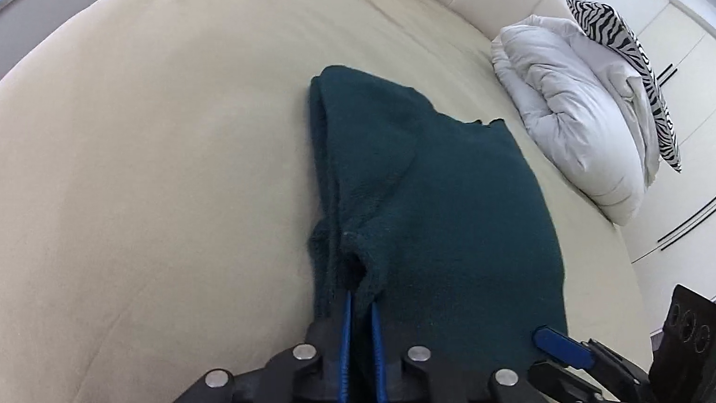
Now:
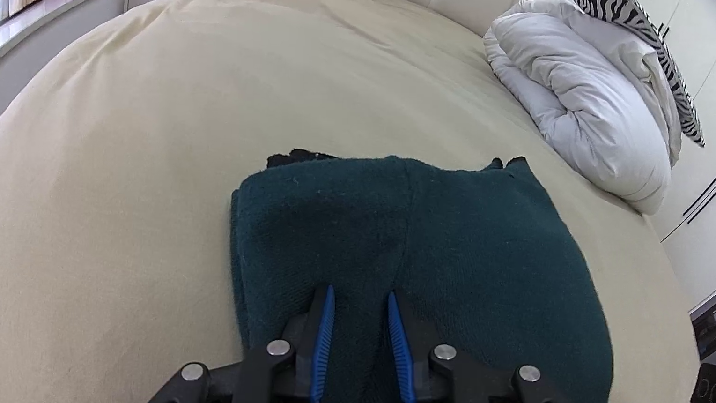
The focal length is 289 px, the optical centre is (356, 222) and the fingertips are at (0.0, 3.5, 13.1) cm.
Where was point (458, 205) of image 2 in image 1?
[446, 140]
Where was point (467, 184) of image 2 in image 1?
[455, 128]
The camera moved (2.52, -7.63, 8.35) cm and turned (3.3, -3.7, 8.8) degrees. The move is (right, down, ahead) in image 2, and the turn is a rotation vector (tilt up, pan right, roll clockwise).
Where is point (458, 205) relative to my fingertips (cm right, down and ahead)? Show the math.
Match in image 1: (446, 140)
Lens distortion: too large to triangulate
Estimated depth ≈ 18.1 cm
Right of the camera ≈ 6.7 cm
Down from the camera ≈ -1.2 cm
From the fingertips = (right, down, depth) - fingertips = (6.7, -1.2, 18.1) - (0.0, 3.5, 13.1) = (6.7, -4.7, 5.0) cm
Between the fingers? no
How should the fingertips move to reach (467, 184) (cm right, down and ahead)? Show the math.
Match in image 1: (455, 128)
Lens distortion: too large to triangulate
Estimated depth ≈ 20.1 cm
Right of the camera ≈ 8.2 cm
Down from the camera ≈ -2.8 cm
From the fingertips = (right, down, depth) - fingertips = (8.2, -2.8, 20.1) - (0.0, 3.5, 13.1) = (8.2, -6.3, 7.0) cm
Between the fingers? no
